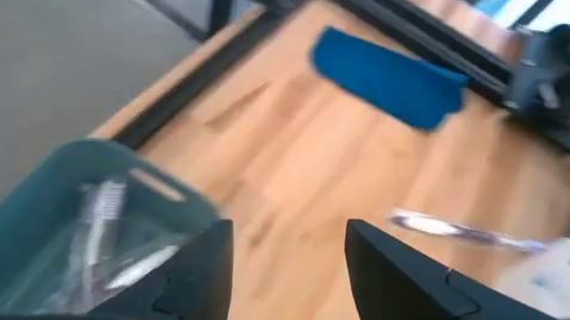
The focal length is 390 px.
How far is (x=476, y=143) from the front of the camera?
499mm

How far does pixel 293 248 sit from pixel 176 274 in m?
0.303

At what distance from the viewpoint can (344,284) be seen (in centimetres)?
36.0

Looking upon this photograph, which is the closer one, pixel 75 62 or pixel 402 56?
pixel 402 56

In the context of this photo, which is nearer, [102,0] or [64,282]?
[64,282]

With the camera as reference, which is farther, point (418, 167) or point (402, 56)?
point (402, 56)

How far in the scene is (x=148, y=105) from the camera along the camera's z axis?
0.385 m

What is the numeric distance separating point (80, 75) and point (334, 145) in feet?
4.078

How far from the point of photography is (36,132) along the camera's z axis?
1.206 meters

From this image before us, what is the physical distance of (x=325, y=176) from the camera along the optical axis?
1.360 ft

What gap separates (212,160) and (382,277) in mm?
321

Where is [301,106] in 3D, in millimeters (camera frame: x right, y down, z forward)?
(19, -62, 454)

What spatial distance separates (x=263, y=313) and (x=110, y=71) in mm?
1319

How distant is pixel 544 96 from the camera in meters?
0.519

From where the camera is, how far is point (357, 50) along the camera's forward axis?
52.1 centimetres

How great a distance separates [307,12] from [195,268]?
20.60 inches

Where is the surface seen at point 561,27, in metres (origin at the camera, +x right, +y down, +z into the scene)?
(0.384, -0.184, 0.559)

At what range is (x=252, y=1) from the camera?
0.507 meters

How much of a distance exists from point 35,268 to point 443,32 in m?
0.573

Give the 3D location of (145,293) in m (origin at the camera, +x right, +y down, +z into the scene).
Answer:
(-0.023, 0.022, 0.062)

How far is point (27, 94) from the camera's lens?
125.7cm

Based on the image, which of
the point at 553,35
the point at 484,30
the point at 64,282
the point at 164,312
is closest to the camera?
the point at 164,312

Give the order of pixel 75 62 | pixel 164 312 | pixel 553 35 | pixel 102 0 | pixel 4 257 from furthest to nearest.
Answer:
1. pixel 102 0
2. pixel 75 62
3. pixel 553 35
4. pixel 4 257
5. pixel 164 312
